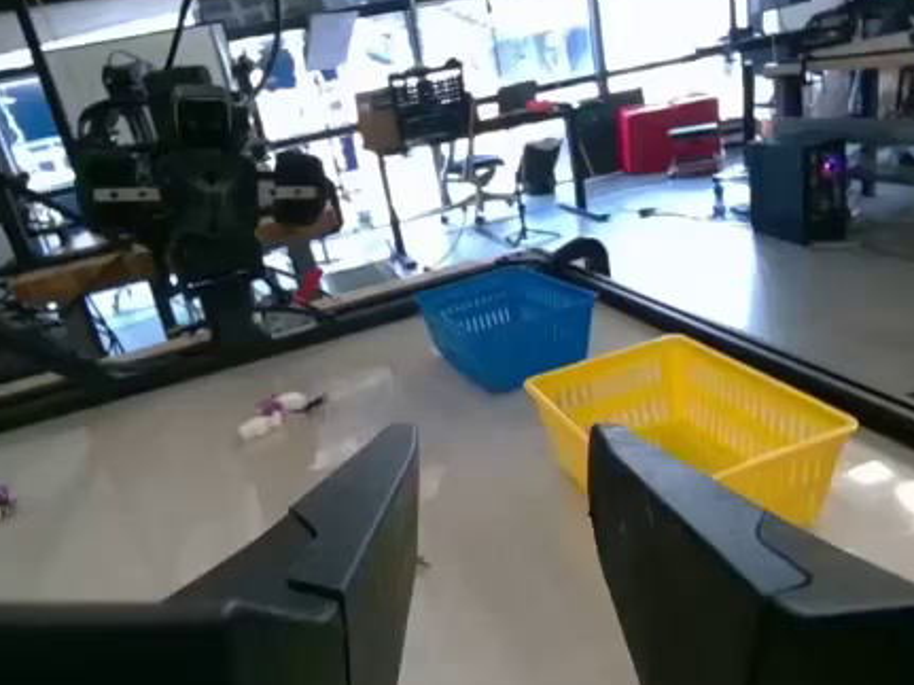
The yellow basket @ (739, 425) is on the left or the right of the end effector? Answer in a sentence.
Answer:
To line up with the yellow basket @ (739, 425), the gripper must shift right.
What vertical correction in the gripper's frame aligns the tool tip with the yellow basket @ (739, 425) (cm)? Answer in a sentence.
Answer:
In the gripper's frame, the vertical correction needed to align with the yellow basket @ (739, 425) is 12.4 cm down.
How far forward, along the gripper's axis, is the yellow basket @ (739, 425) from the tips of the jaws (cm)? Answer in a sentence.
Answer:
Along the gripper's pointing direction, the yellow basket @ (739, 425) lies ahead of the fingertips by 25.7 cm.
